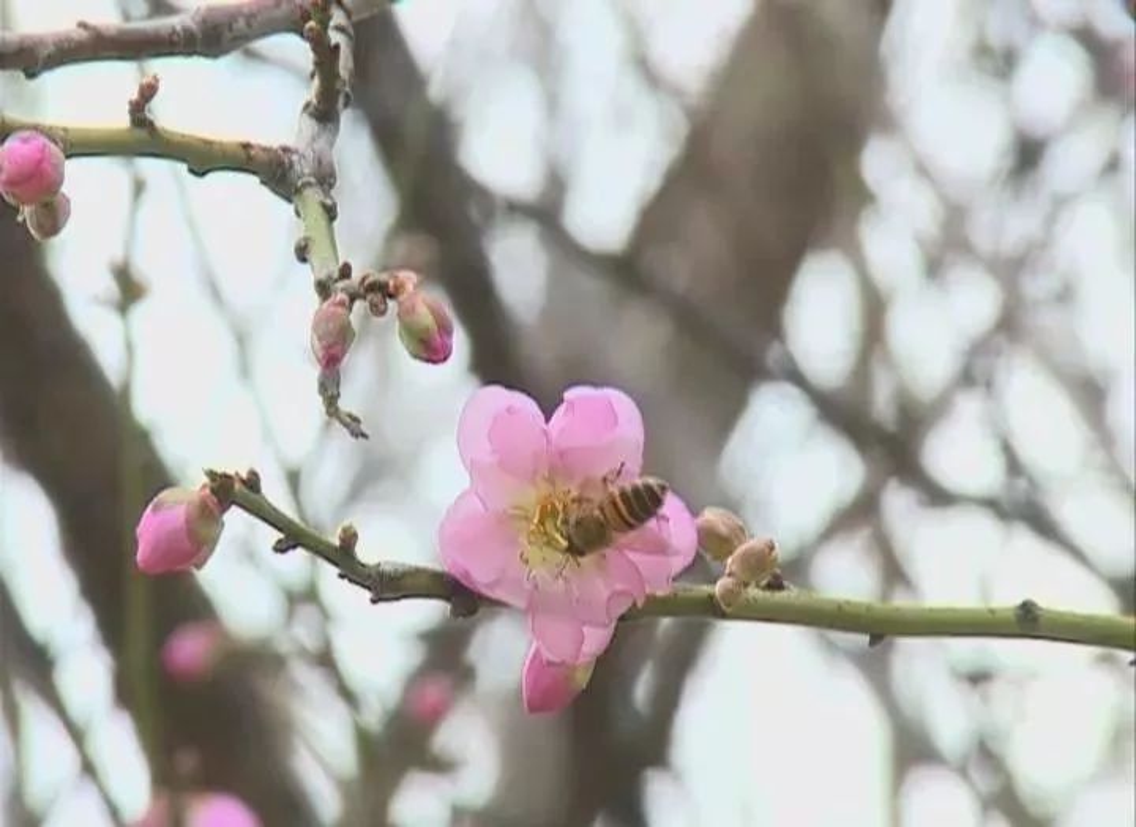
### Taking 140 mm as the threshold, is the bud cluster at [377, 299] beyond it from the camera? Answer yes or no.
yes

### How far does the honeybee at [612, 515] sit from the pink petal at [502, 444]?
~18 mm

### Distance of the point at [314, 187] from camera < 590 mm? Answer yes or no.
yes

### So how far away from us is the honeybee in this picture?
~281 mm

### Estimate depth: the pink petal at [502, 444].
~292 mm

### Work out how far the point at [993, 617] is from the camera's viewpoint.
~301 mm

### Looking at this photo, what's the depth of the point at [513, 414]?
~292 mm

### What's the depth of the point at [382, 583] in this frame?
~266 mm

